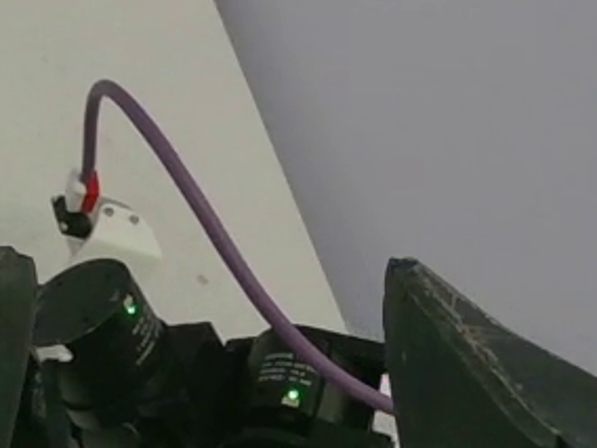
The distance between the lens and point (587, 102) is 82.1 centimetres.
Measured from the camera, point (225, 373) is 42.8 centimetres away.
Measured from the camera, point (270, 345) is 42.8 centimetres away.
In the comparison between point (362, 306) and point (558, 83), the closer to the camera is point (558, 83).
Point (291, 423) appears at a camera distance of 39.5 centimetres.
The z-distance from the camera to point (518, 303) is 87.1 centimetres.
